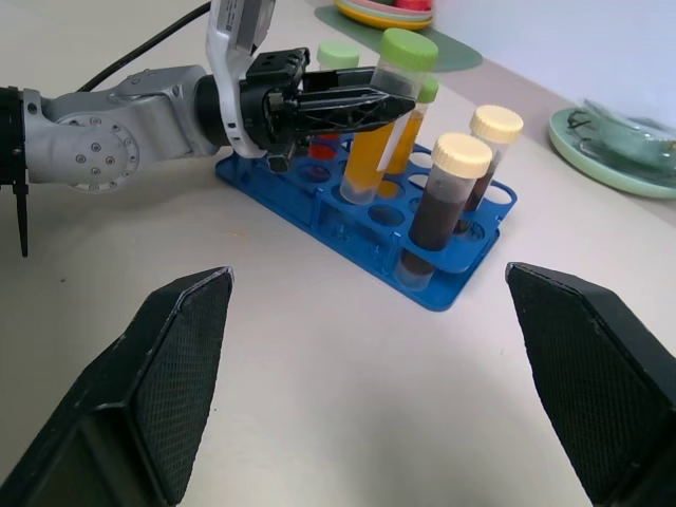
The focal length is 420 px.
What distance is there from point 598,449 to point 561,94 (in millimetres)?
743

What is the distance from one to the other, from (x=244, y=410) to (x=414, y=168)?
24.6 cm

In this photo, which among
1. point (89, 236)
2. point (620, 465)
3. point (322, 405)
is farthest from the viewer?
point (89, 236)

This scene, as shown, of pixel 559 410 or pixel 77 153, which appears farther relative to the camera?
pixel 77 153

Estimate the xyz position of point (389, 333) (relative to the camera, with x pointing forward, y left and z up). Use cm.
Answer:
(28.2, -3.8, -5.5)

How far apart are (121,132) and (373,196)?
17.8 centimetres

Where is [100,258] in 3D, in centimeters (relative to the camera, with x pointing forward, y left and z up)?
(28.6, 16.0, -0.4)

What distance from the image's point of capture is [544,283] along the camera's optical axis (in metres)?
0.085

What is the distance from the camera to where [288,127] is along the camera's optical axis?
266 millimetres

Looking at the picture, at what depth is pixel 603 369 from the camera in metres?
0.067

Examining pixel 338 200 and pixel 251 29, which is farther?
pixel 338 200

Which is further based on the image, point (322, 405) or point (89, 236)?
point (89, 236)

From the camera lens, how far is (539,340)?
8.7cm

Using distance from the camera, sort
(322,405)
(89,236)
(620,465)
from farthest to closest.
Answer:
1. (89,236)
2. (322,405)
3. (620,465)

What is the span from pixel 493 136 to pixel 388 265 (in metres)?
0.116

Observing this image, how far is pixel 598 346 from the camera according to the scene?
68 millimetres

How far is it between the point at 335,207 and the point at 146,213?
5.84 inches

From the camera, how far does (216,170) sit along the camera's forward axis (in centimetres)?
37.6

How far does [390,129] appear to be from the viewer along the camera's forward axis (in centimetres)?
28.2

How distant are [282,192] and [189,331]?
0.901 ft

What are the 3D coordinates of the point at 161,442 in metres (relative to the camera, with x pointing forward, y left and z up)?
(0.064, 0.027, -0.029)

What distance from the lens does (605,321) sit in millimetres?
69

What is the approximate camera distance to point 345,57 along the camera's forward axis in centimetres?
33.1
